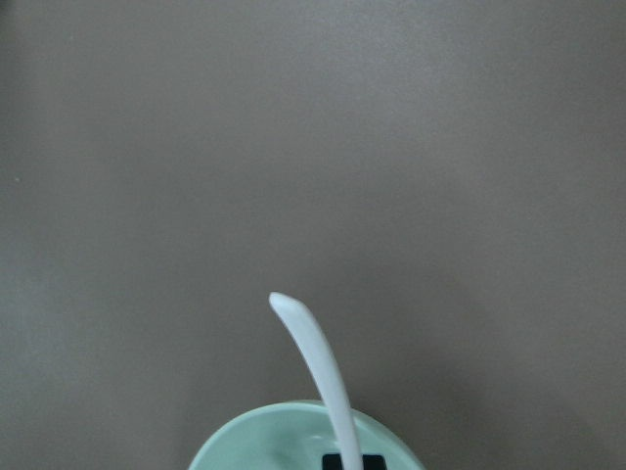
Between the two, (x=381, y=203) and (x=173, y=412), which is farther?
(x=173, y=412)

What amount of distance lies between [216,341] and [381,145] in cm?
15.7

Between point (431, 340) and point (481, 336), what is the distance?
0.026 m

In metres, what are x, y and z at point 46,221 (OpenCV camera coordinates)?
(-0.195, -0.009, 0.329)

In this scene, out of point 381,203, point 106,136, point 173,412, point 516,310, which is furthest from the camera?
point 106,136

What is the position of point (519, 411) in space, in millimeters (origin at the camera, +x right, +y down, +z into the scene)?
(105, 91, 231)

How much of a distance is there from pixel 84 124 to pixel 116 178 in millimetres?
50

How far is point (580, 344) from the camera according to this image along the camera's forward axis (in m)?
0.225

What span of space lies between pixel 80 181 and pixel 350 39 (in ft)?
0.691

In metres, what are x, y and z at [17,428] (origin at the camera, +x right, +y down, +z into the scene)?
(-0.214, 0.141, 0.324)

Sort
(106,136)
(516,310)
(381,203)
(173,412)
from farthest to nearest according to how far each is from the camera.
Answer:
1. (106,136)
2. (173,412)
3. (381,203)
4. (516,310)

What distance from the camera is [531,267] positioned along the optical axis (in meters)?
0.234

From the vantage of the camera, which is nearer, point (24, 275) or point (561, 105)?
point (561, 105)

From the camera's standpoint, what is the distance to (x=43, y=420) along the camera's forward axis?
12.52 inches

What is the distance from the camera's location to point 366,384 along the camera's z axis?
10.02 inches

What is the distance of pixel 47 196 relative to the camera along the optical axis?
1.083 feet

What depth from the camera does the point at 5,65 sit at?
0.351 m

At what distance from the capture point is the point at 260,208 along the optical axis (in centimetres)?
28.1

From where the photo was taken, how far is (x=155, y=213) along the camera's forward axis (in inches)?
11.92

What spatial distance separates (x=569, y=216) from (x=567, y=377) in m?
0.081

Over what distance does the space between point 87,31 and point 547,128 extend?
0.316 meters

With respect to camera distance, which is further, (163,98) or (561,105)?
(163,98)

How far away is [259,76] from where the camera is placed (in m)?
0.287
